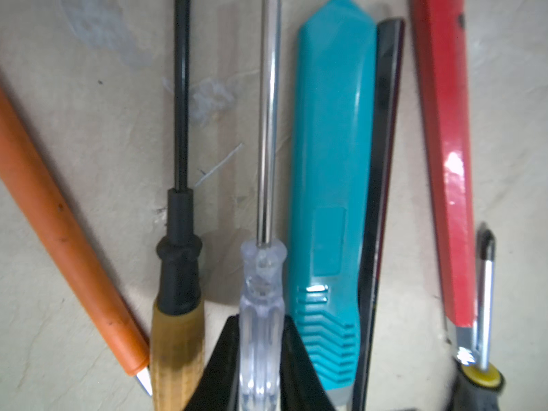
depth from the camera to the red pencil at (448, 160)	8.4 cm.
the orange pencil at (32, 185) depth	6.9 cm.
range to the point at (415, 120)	8.6 cm.
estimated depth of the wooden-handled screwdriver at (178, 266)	8.0 cm.
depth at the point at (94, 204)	8.2 cm.
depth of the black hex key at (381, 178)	8.4 cm.
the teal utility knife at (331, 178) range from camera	7.7 cm.
